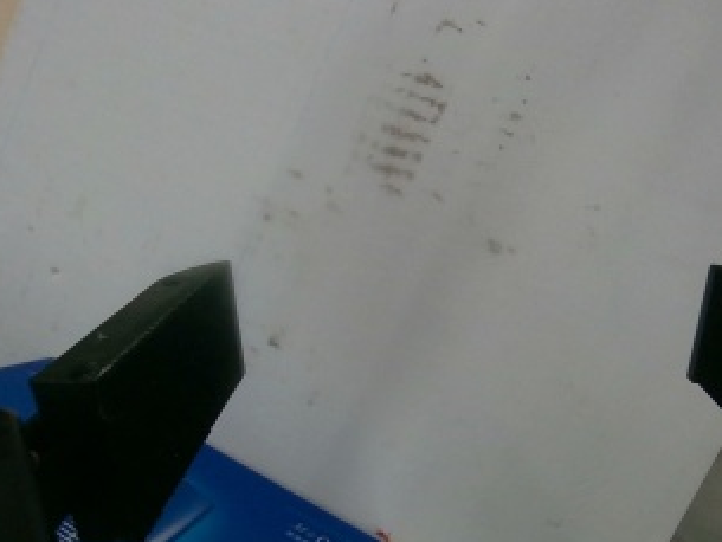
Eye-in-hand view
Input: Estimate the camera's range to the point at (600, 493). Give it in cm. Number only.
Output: 28.1
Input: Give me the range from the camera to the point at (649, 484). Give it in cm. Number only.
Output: 27.4
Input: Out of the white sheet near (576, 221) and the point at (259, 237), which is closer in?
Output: white sheet near (576, 221)
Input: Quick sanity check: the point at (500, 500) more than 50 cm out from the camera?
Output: No.
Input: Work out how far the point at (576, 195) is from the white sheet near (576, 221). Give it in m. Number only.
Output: 0.015
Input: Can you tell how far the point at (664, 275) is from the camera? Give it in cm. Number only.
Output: 26.9
